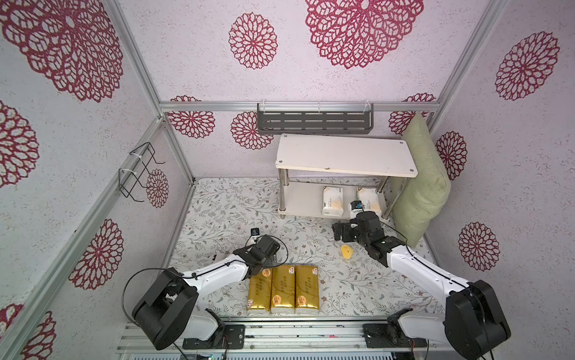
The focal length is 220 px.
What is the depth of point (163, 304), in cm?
45.8
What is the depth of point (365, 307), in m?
0.82
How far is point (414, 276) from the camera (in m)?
0.53
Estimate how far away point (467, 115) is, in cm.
83.5
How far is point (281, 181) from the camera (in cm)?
87.5
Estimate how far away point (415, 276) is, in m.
0.53
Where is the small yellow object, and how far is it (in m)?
(347, 251), 0.934 m
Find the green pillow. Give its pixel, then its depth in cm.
(420, 198), 77.5 cm
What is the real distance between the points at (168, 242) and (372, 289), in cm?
91.5
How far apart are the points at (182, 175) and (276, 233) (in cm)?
62.8
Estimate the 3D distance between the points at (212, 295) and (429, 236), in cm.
100.0
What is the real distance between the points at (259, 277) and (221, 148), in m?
0.67
